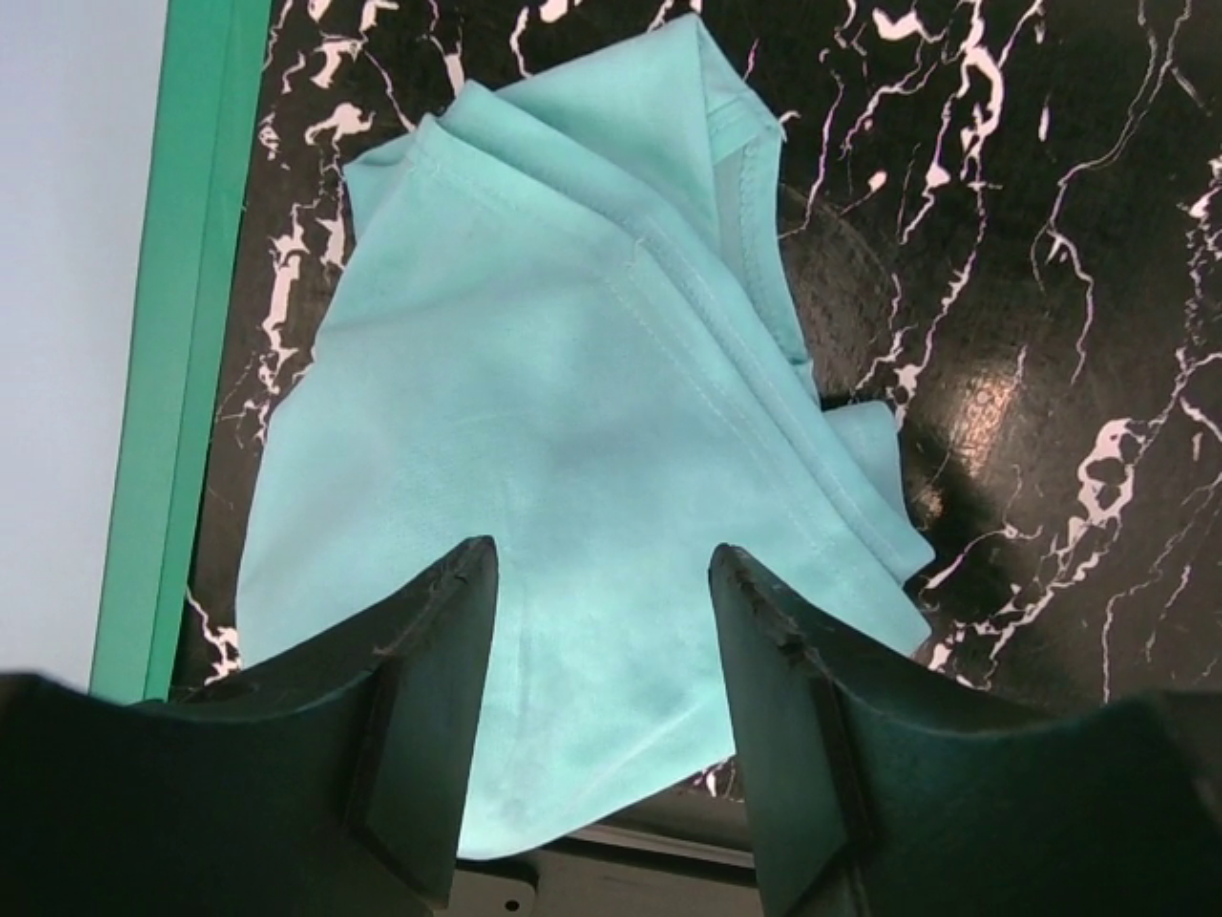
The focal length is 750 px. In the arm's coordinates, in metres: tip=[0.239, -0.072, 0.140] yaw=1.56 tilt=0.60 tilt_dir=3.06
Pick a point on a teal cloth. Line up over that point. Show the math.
Teal cloth: pixel (562, 371)
Going straight down, the gripper lands at: (595, 470)
Offset right in the image ~ -0.010 m
Offset up in the image ~ 0.027 m
Image right, in the arm's axes = (cos(yaw), sin(yaw)) = (cos(1.56), sin(1.56)) = (0.011, 1.000)
Image up, in the arm's axes = (-sin(yaw), cos(yaw)) = (-1.000, 0.011)
Move = offset right * image right + offset up * image up = -0.010 * (0.011, 1.000) + 0.027 * (-1.000, 0.011) = (-0.027, -0.010) m
Goal = tip + move = (0.239, -0.072) + (-0.027, -0.010) = (0.212, -0.082) m
Distance to move = sqrt((-0.027)**2 + (-0.010)**2) = 0.029 m
Lined up before the move (within 0.02 m)? 0.029 >= 0.02, so no
